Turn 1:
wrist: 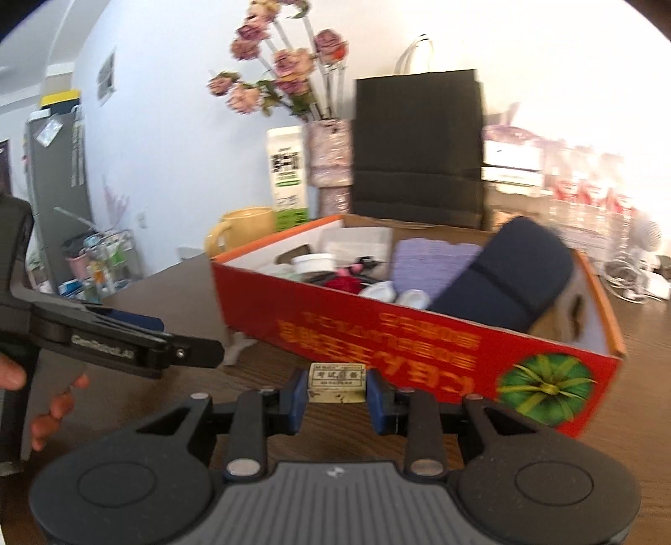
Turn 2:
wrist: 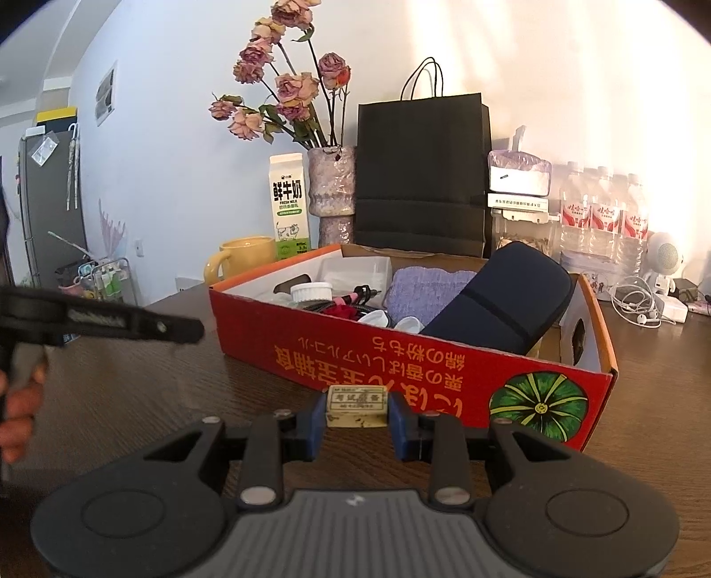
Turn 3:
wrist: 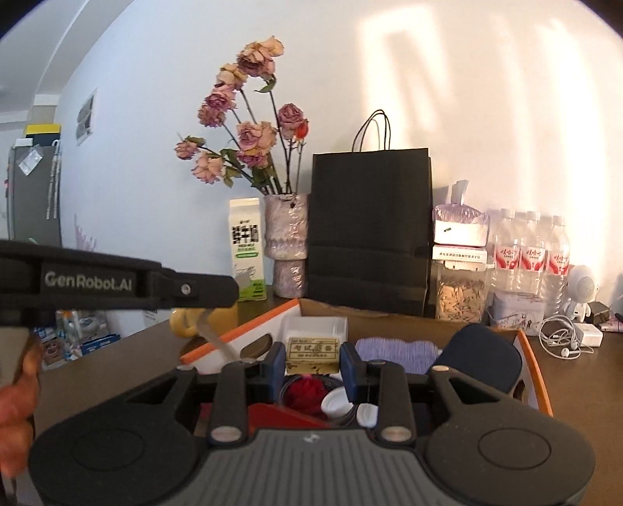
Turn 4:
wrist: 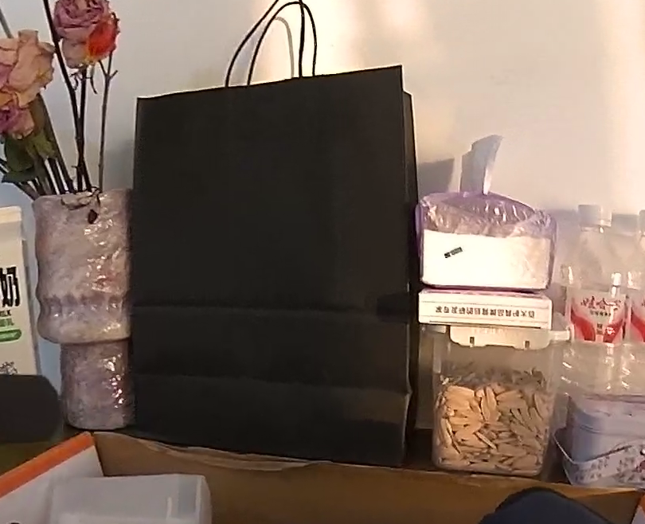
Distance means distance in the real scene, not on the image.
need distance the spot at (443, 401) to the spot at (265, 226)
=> Roughly 20.5 cm in a straight line.
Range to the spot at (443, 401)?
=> 45.8 cm or so.
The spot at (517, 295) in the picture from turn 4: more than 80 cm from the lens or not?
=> no
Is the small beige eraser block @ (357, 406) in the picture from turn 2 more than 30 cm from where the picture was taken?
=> no
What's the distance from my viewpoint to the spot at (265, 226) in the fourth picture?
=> The depth is 50.0 cm.
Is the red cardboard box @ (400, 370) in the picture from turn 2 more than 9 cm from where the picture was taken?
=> yes
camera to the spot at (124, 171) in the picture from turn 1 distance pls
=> Maybe 137.7 cm.
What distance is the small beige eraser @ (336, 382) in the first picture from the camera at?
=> 12.6 cm.
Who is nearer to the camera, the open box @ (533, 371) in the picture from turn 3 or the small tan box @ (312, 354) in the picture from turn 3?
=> The small tan box is nearer.
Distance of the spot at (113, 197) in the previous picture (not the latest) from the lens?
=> Around 121.2 cm.
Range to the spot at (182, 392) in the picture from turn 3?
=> Maybe 7.1 cm.
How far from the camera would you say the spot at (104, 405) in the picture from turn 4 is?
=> That's 55.2 cm.
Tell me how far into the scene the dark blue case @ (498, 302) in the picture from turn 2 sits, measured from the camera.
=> The camera is 22.6 cm from the dark blue case @ (498, 302) in the picture from turn 2.
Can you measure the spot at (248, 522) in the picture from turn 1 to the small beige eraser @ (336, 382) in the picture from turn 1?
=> About 8.6 cm apart.
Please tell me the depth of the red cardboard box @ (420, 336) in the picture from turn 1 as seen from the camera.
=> It's 17.6 cm away.
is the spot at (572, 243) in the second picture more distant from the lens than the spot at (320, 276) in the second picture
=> yes
